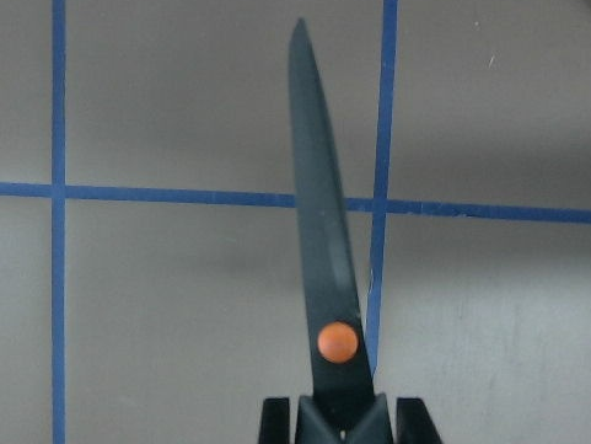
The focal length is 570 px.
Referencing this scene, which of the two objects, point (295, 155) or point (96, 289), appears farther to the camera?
point (96, 289)

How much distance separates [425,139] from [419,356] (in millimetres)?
161

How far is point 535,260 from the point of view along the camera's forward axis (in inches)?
16.26

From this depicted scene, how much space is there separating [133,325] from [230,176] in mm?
136

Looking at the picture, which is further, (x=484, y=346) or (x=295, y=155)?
(x=484, y=346)

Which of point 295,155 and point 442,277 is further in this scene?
point 442,277

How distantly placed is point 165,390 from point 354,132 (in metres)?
0.24

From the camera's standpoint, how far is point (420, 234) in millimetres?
416

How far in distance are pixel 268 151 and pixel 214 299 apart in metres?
0.12

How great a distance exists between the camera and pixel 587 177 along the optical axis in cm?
40.5

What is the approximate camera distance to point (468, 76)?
1.325ft

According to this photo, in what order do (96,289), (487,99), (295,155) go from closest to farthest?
(295,155) < (487,99) < (96,289)

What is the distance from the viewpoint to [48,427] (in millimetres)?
447

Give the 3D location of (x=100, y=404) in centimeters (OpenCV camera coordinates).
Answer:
(-15.2, 14.2, 44.2)

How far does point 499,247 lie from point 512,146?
7.3 centimetres

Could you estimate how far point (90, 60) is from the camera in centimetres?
41.8

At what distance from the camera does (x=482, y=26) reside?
400 millimetres

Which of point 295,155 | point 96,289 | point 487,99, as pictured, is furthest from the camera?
point 96,289

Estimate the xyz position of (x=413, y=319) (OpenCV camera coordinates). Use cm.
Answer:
(8.8, 7.2, 42.2)

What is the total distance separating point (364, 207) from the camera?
0.42 m

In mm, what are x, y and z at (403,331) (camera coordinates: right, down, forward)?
(81, 82, 423)

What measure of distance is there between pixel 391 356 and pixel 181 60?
26.7 cm

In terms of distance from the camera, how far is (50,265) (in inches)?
17.09
